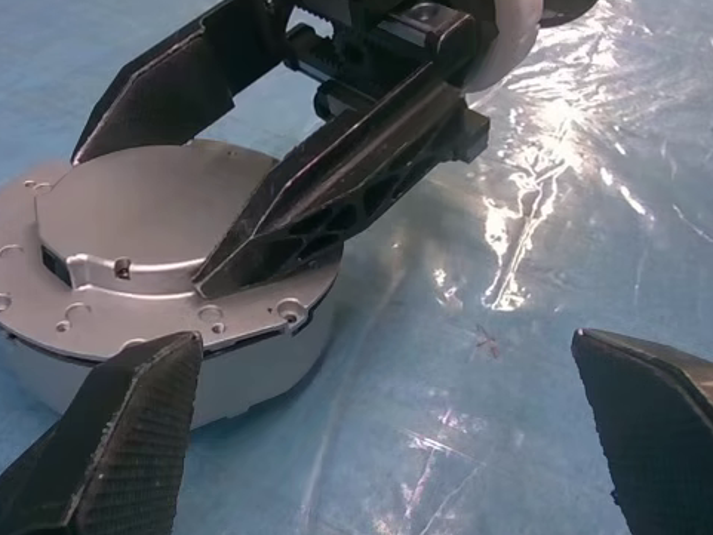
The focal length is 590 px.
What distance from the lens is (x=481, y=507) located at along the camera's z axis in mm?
141

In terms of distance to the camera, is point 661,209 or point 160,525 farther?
point 661,209

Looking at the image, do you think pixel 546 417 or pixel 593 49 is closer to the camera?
pixel 546 417

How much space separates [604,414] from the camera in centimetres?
9.3

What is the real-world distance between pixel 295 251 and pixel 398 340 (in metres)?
0.063

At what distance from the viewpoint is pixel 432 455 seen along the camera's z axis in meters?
0.150

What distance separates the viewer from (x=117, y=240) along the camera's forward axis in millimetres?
127

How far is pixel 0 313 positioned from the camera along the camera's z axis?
4.56 inches

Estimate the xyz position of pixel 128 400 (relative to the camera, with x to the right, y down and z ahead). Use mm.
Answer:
(-28, 16, 69)

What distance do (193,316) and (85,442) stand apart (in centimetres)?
5.9

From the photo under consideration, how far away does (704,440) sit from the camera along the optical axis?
69 millimetres

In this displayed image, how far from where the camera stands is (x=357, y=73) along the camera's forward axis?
6.56 inches

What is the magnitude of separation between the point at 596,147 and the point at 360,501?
9.06 inches

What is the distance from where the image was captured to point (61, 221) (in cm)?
13.1

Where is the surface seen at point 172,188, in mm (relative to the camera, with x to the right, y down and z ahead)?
(-46, -20, 144)

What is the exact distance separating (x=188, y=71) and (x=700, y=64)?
38.7cm

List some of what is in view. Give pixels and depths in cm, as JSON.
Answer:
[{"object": "motor housing", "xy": [224, 368], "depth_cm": 12.3}]

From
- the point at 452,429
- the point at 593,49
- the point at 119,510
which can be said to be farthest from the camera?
the point at 593,49
